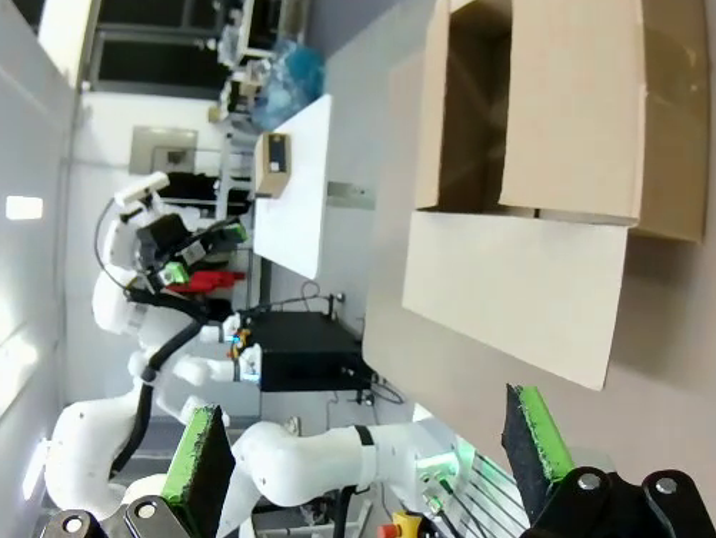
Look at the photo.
Query: Tell me how far into the scene the point at x=153, y=66 sits, measured from the camera. In feet, please. Roughly is fine. Format: JSON
Result: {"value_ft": 16}
Query: Is the point at x=269, y=199 nearer the camera than the point at x=705, y=421 is? Format: JSON
Result: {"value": false}
Query: Is the point at x=329, y=284 nearer the camera than the point at x=530, y=259, or is it the reverse? Format: JSON
Result: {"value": "point at x=530, y=259"}
Query: Depth reading at the point at x=225, y=0? In feet, please. Roughly is fine. Format: JSON
Result: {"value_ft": 16}
Query: Estimate how far from the lens the point at x=249, y=119 is. In feet, please. Roughly is fine. Format: JSON
Result: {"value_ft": 15}
